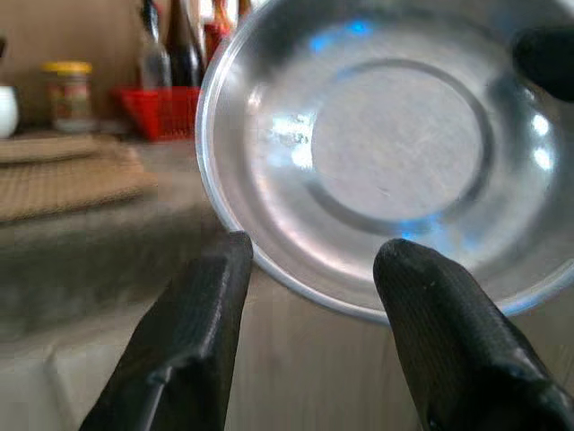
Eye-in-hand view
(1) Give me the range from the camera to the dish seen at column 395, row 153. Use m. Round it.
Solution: 0.17 m
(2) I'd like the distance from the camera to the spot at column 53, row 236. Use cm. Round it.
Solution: 26 cm
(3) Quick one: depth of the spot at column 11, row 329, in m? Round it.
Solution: 0.26 m
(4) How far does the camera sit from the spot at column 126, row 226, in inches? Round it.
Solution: 11 in
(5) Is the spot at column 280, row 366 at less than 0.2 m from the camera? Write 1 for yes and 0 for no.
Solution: 0
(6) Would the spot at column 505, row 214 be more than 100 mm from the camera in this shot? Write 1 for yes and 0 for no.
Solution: 1
